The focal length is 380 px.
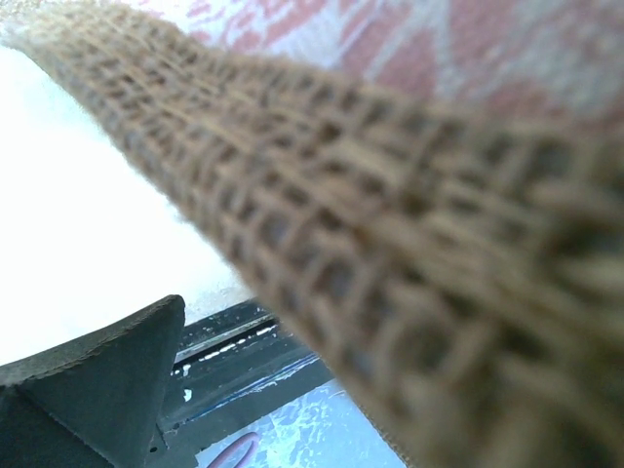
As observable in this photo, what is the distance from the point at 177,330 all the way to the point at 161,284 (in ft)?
0.534

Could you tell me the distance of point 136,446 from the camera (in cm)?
10.7

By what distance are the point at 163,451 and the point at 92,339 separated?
0.309 metres

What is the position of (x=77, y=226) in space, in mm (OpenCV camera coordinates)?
(-152, -7, 239)

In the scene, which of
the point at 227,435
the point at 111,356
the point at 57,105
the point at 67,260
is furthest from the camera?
the point at 227,435

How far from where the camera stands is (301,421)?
438 mm

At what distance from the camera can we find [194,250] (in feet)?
0.946

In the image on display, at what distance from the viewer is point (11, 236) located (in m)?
0.223

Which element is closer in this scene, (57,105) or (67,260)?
(57,105)

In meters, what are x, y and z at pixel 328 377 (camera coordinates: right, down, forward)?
(0.013, 0.159, 0.430)

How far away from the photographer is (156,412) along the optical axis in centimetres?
12.1

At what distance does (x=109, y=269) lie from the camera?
261 mm

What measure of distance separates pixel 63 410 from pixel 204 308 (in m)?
0.241

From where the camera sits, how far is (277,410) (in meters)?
0.408

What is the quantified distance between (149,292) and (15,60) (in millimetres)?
162

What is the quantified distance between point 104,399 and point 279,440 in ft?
1.276

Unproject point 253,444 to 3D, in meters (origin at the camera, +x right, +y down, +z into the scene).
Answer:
(-0.067, 0.221, 0.403)

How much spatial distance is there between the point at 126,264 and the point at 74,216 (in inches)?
1.86

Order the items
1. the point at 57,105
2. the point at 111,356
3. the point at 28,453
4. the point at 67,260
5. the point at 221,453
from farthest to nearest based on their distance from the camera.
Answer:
the point at 221,453
the point at 67,260
the point at 57,105
the point at 111,356
the point at 28,453

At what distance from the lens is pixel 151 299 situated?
28.7cm

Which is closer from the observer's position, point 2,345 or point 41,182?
point 41,182

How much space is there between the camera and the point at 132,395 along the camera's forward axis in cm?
10.5

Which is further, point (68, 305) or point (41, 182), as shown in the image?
point (68, 305)
